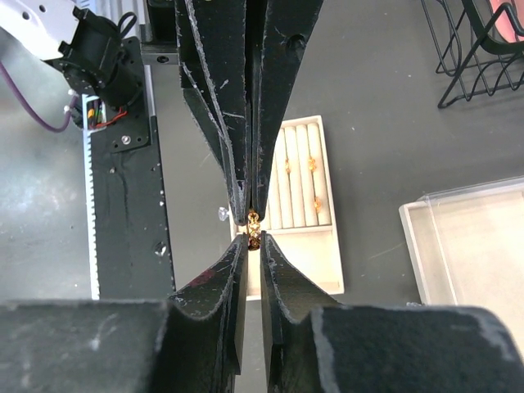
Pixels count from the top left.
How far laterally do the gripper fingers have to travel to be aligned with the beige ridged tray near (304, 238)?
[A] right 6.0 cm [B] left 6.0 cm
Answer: A
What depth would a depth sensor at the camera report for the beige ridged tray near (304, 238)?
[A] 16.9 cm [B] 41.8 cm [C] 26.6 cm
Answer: B
